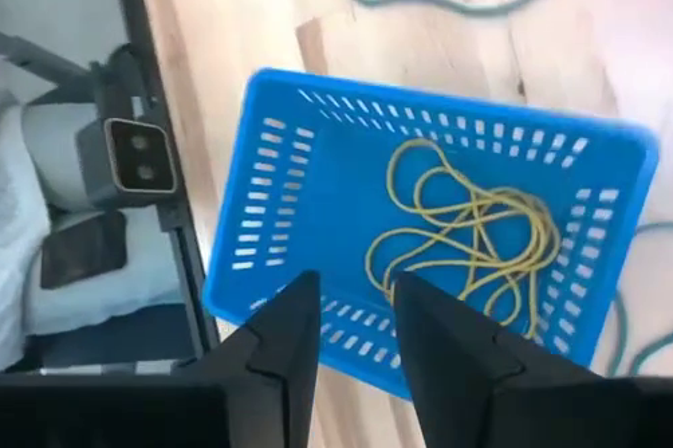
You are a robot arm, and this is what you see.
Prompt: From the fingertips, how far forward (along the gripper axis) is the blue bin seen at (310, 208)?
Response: Around 0.13m

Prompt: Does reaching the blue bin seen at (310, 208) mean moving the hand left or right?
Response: Left

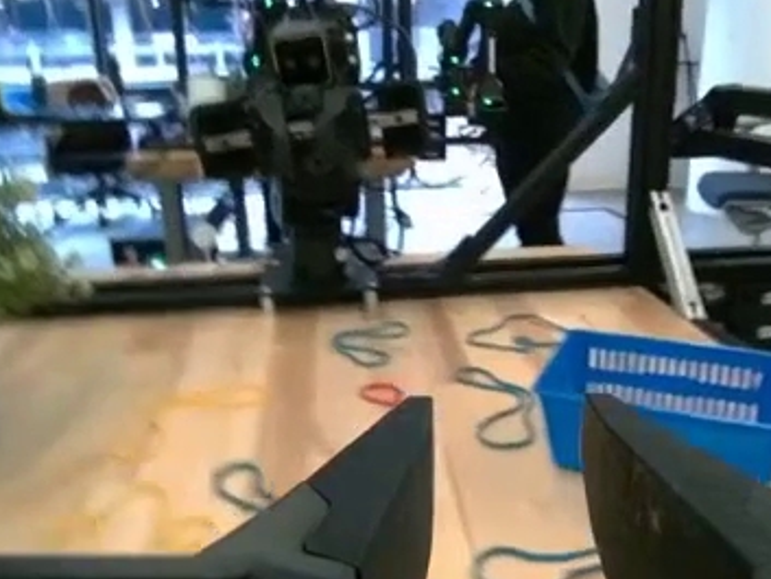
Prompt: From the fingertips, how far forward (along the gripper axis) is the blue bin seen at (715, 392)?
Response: Around 0.35m

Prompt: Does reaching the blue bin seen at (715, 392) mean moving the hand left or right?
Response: Right

